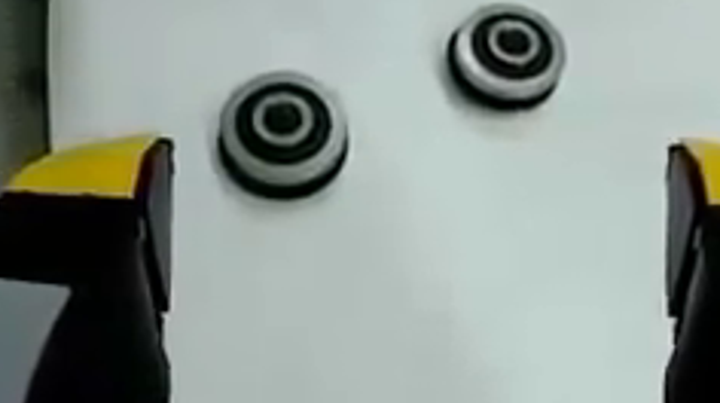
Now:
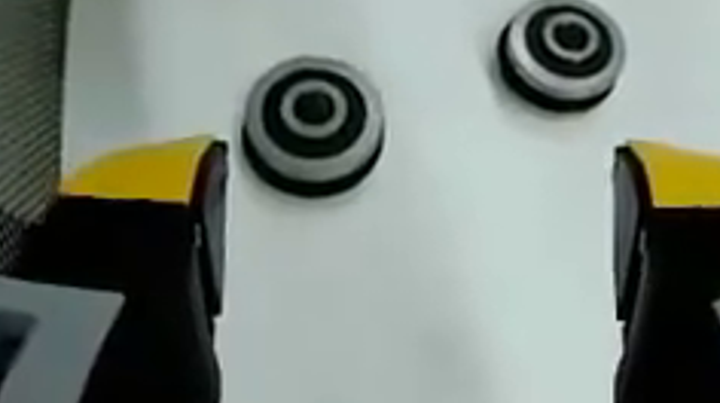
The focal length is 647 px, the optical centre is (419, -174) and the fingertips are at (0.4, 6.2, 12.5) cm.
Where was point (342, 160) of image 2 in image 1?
[310, 165]
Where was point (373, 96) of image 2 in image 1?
[336, 105]
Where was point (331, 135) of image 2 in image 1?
[299, 143]
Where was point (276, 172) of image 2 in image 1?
[248, 177]
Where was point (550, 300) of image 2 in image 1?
[513, 296]
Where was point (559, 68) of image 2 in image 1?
[504, 71]
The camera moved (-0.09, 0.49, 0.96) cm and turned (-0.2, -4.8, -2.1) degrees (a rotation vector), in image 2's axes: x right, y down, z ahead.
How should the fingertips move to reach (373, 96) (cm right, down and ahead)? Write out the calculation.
Same point in image 1: (336, 105)
Lens distortion: too large to triangulate
Depth by eye: about 18.6 cm
Right of the camera: about -1.4 cm
Down from the camera: about 8.3 cm
From the fingertips = (right, down, depth) - fingertips = (-1.4, 8.3, 18.6) - (0.4, 6.2, 12.5) = (-1.8, 2.1, 6.1) cm
Would closing now pinch that exact spot? no
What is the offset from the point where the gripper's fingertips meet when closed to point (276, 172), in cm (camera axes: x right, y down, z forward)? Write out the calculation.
Same point in image 1: (248, 177)
Lens distortion: too large to triangulate
Depth by eye: about 16.5 cm
Right of the camera: about -4.2 cm
Down from the camera: about 10.0 cm
From the fingertips = (right, down, depth) - fingertips = (-4.2, 10.0, 16.5) - (0.4, 6.2, 12.5) = (-4.6, 3.8, 4.0) cm
Would closing now pinch that exact spot? no
